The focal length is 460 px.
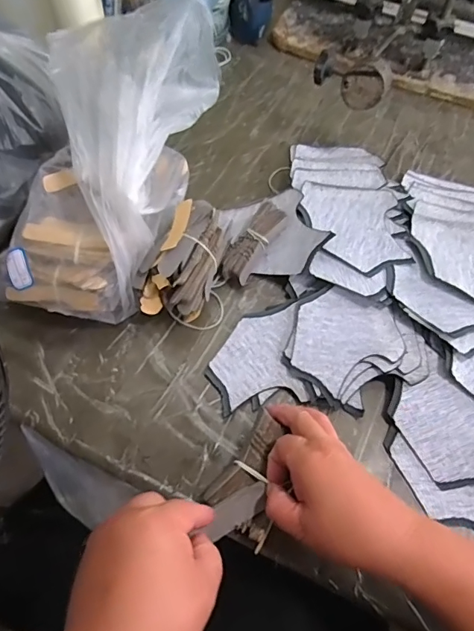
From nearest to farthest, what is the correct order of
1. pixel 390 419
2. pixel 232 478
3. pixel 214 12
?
1. pixel 232 478
2. pixel 390 419
3. pixel 214 12

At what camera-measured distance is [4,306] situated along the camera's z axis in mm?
470

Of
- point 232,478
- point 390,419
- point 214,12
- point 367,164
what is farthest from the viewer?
point 214,12

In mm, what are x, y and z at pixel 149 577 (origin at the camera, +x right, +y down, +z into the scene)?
(-47, 140, 247)

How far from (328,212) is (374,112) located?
23.8 cm

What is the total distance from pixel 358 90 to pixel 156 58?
24.3 cm

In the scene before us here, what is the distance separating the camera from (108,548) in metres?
0.26

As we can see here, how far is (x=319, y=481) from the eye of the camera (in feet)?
1.05

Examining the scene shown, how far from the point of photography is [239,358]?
44.9cm

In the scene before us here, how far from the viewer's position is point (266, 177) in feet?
1.89

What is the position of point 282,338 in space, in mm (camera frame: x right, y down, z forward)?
(45, 24, 460)

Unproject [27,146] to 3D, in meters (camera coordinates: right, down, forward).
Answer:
(-0.207, -0.168, 0.452)

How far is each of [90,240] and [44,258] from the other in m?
0.04

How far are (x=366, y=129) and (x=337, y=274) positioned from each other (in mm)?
277

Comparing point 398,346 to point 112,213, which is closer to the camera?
point 112,213

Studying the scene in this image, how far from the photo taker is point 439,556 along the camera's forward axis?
28.4cm

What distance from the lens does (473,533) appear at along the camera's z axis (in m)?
0.38

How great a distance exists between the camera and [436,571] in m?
0.28

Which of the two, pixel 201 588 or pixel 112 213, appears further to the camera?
pixel 112 213

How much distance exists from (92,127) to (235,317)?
221 mm

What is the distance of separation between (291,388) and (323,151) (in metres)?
0.33

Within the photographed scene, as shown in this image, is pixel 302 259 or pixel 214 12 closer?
pixel 302 259

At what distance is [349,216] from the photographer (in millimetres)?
496
